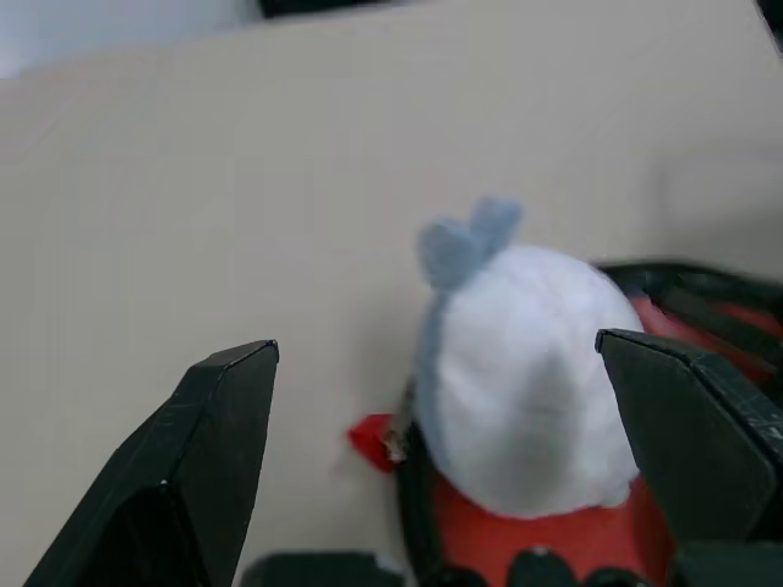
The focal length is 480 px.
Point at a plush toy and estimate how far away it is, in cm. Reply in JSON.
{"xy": [518, 416], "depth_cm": 11.6}
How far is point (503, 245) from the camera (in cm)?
12.7
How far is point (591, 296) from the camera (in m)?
0.120
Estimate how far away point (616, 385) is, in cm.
9.8
